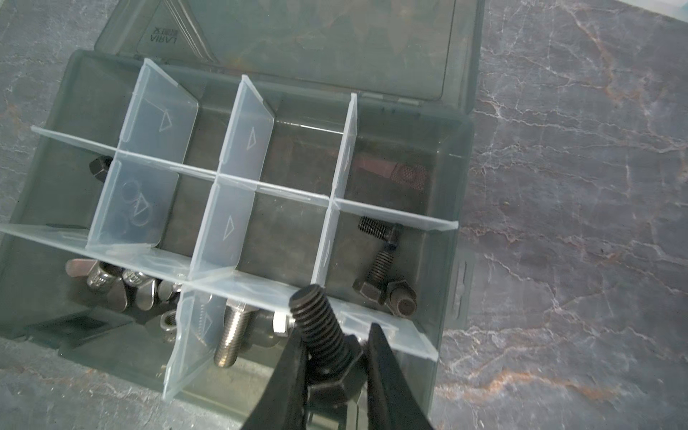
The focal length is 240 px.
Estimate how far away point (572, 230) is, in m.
0.179
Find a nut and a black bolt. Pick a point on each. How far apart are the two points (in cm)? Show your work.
Nut: at (333, 391), depth ≈ 6.8 cm
Black bolt: at (309, 305), depth ≈ 8.2 cm
Difference in the image plane ≈ 2.0 cm
Depth difference = 8.2 - 6.8 = 1.4 cm
Straight-line distance = √(difference in the image plane² + depth difference²) = √(2.0² + 1.4²) = 2.4 cm
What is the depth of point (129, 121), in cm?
16.1
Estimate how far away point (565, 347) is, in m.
0.170
